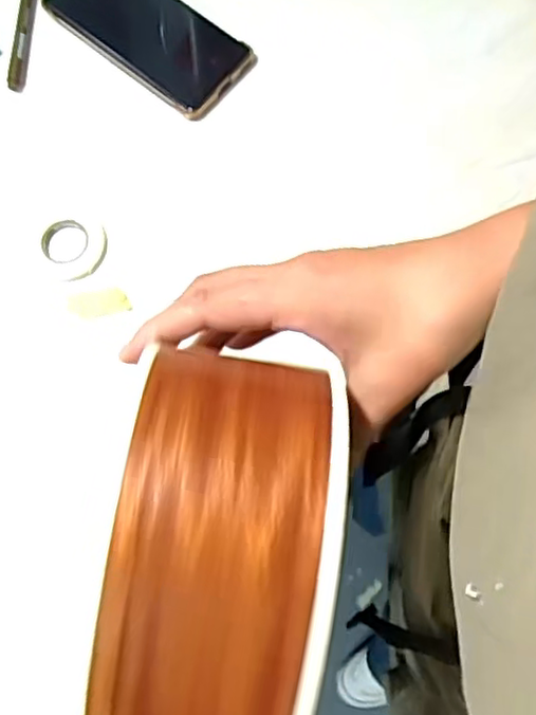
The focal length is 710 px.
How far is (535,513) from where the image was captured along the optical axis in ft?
0.76

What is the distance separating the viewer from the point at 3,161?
1.770ft

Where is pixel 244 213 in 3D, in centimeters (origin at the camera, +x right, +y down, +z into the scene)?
(-1.8, -10.9, 53.6)

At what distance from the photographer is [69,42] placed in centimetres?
55.5

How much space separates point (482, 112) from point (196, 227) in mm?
241

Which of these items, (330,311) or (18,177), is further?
(18,177)

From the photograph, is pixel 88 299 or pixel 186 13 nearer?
pixel 88 299

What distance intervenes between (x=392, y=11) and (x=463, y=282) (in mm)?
383

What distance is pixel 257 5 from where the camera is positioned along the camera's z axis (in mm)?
565

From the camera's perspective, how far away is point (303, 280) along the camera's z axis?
26.5 centimetres

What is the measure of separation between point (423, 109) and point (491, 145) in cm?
5.9

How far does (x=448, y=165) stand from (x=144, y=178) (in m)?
0.23

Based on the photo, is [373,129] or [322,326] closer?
[322,326]

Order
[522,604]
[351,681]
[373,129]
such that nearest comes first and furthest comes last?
[522,604] → [373,129] → [351,681]

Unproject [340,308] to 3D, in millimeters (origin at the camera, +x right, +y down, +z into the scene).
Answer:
(27, -18, 261)

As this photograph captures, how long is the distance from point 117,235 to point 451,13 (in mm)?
321

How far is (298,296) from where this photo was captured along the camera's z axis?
0.866 feet

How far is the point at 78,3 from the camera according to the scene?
0.56 meters

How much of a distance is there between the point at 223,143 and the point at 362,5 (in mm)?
161

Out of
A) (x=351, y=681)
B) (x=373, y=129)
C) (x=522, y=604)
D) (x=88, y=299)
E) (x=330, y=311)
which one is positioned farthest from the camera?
(x=351, y=681)

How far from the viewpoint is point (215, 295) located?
0.28m

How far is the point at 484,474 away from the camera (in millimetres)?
263

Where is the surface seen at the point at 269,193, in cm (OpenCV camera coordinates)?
(0.1, -12.6, 54.3)
